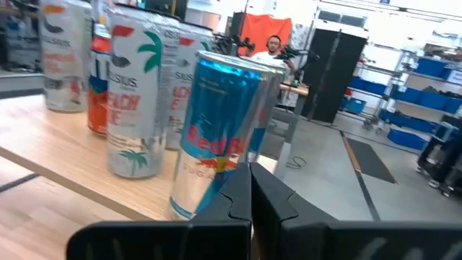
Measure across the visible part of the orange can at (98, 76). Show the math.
Real span ≈ 13.0 cm
Edge pixels: (96, 132), (101, 24)
Apparent span = √((101 - 96)² + (132 - 24)²) = 108 px
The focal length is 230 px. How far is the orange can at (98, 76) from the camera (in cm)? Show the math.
Distance from the camera = focal length × real span / apparent span = 230 × 13.0 / 108 = 27.7 cm
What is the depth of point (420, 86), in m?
4.436
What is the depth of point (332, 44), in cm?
393.0
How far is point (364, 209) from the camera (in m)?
2.117
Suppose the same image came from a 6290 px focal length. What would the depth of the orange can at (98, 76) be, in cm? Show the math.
Distance from the camera = focal length × real span / apparent span = 6290 × 13.0 / 108 = 757.1 cm
